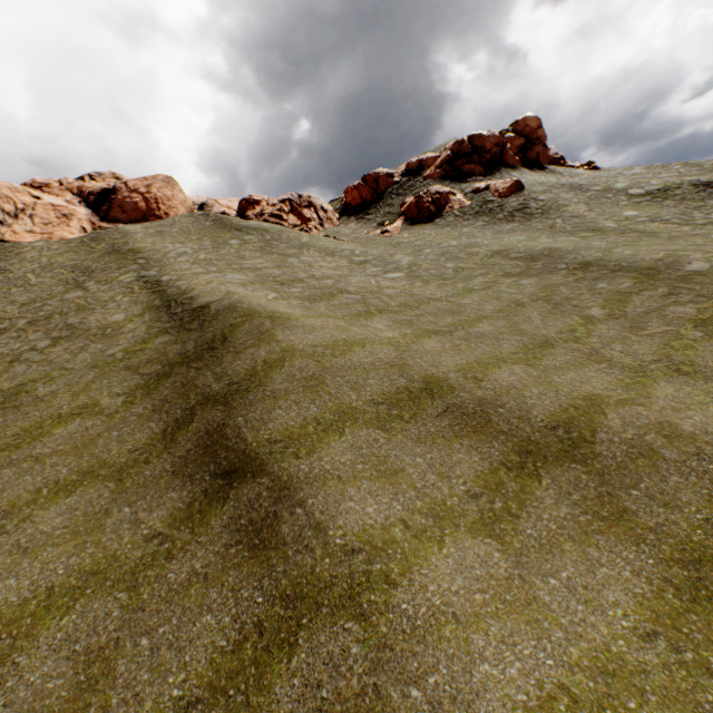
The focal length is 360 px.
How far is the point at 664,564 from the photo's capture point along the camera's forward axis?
21.0 feet

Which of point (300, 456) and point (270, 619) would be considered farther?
point (300, 456)

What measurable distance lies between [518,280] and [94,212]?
4203 cm

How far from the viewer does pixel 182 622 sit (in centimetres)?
591

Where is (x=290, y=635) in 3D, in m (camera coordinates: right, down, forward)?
(-1.01, 4.26, 5.44)

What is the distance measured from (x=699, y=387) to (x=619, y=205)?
2674 centimetres

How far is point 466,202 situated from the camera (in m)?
36.7

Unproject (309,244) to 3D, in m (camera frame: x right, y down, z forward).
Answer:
(-3.92, -9.28, 29.55)

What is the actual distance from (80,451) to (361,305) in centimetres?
1216

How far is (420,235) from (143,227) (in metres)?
26.5

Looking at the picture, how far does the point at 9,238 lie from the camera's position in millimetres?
30953

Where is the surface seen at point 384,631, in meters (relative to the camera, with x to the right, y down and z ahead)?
(0.42, 4.06, 5.27)

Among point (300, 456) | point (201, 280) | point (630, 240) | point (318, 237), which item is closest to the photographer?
point (300, 456)

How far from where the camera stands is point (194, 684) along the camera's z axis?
17.1 ft

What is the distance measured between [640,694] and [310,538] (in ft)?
16.7

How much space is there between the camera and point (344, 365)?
11.4 metres

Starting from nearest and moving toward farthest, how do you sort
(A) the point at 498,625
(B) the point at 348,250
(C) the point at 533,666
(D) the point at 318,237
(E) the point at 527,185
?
(C) the point at 533,666
(A) the point at 498,625
(B) the point at 348,250
(D) the point at 318,237
(E) the point at 527,185

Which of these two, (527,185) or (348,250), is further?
(527,185)

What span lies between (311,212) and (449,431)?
132ft

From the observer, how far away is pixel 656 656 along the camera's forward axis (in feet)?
17.1

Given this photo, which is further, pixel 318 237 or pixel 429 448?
pixel 318 237

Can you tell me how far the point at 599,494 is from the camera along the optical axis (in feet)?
25.0

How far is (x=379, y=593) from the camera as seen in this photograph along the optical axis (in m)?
5.70
